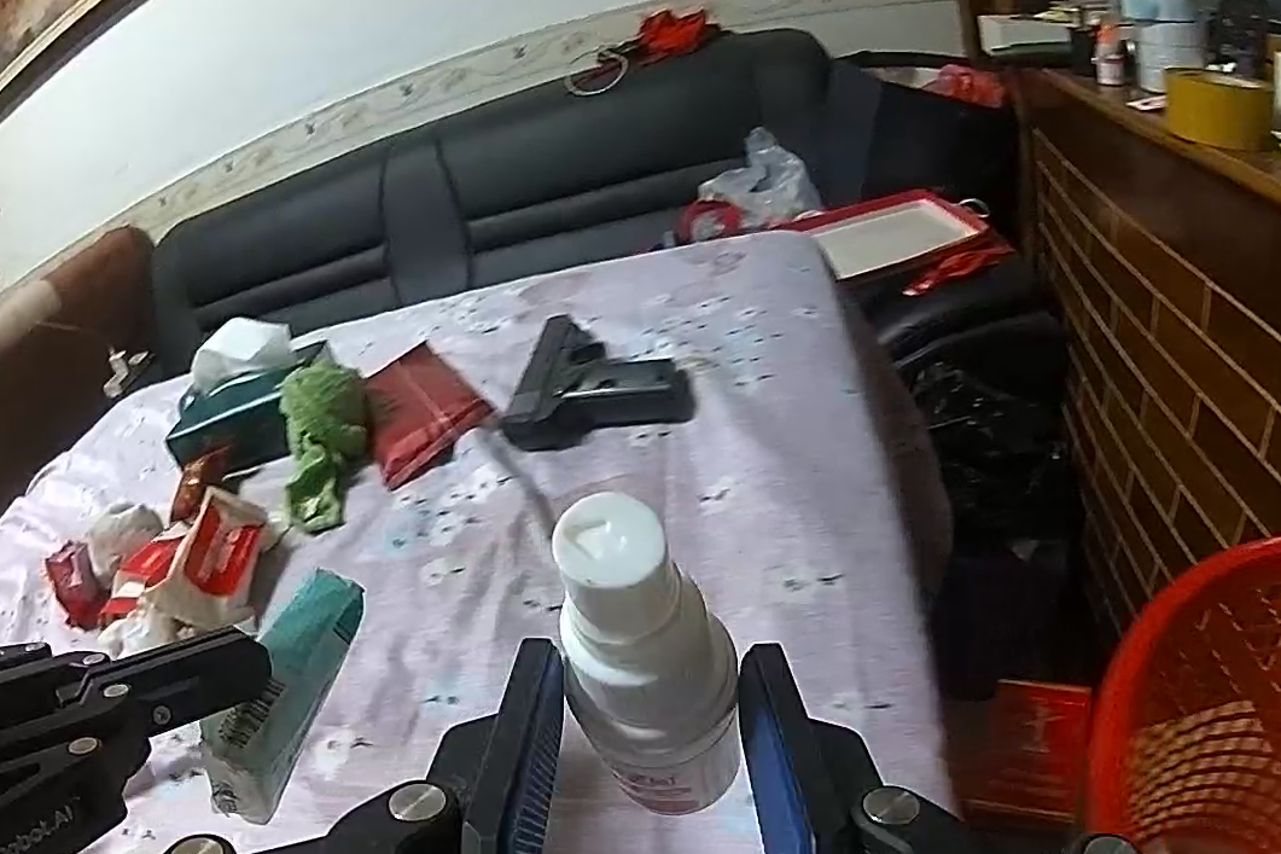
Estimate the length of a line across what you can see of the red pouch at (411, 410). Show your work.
True span ≈ 7.6 cm
Opposite edges: (371, 443), (456, 375)
Span in pixels = √((456 − 371)² + (443 − 375)²) = 109 px
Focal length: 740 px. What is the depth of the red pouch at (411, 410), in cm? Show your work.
Distance = focal length × true span ÷ span in pixels = 740 × 7.6 ÷ 109 = 51.6 cm
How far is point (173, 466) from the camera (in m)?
0.594
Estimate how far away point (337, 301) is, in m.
1.569
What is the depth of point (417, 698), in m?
0.307
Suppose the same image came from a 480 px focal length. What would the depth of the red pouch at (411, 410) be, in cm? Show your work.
Distance = focal length × true span ÷ span in pixels = 480 × 7.6 ÷ 109 = 33.5 cm
